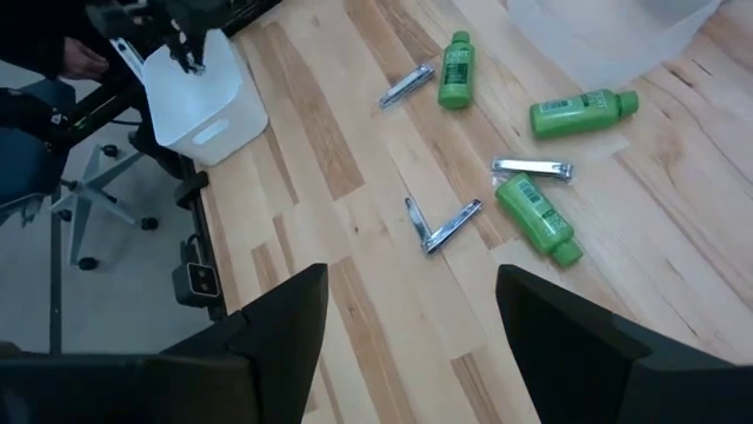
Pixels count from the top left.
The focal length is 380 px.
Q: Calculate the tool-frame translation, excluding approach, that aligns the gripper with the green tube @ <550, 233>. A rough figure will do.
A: To center the green tube @ <550, 233> on the tool axis, the gripper moves 151 millimetres right and 87 millimetres down.
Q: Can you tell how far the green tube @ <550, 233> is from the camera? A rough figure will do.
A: The distance between the camera and the green tube @ <550, 233> comes out to 358 millimetres.
